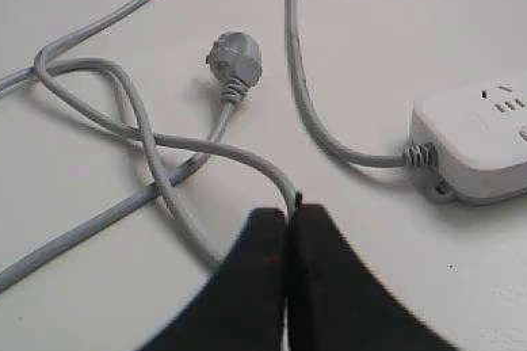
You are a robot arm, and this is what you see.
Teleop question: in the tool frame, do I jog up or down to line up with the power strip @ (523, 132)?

It's down.

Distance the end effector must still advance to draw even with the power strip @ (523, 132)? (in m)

0.22 meters forward.

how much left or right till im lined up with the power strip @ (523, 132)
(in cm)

That's 12 centimeters right.

